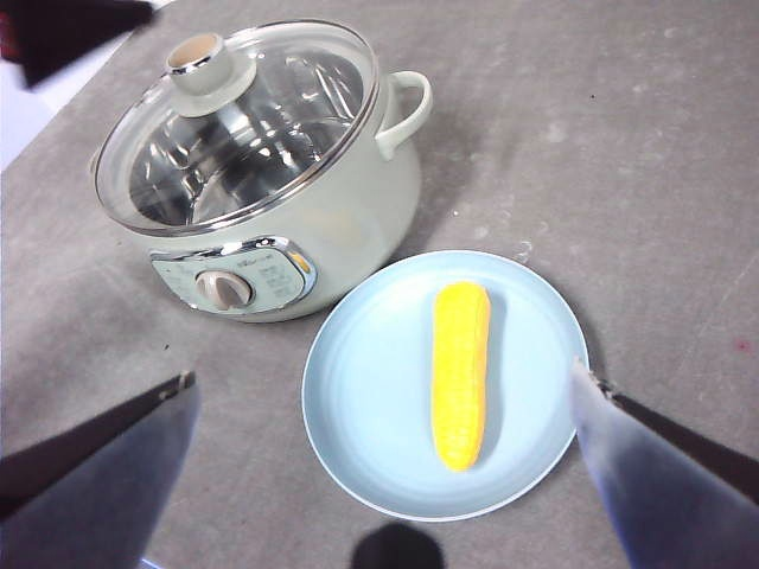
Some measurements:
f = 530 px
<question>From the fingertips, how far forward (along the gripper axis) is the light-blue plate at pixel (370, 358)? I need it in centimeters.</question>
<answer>25.0</answer>
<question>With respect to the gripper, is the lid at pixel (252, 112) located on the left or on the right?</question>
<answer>left</answer>
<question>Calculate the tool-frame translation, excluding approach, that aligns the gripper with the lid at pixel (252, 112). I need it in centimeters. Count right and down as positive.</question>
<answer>(-12.6, -4.1)</answer>
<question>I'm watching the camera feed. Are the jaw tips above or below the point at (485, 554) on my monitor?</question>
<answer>above</answer>
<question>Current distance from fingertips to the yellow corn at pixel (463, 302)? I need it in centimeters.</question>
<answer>24.8</answer>
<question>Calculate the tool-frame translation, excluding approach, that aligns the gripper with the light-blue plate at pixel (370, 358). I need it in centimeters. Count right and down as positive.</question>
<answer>(-1.4, 13.3)</answer>
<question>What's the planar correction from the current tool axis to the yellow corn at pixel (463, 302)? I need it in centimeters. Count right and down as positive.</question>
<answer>(5.3, 7.7)</answer>
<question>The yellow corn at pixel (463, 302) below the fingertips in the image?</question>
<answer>no</answer>
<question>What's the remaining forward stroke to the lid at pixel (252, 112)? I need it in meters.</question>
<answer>0.404</answer>
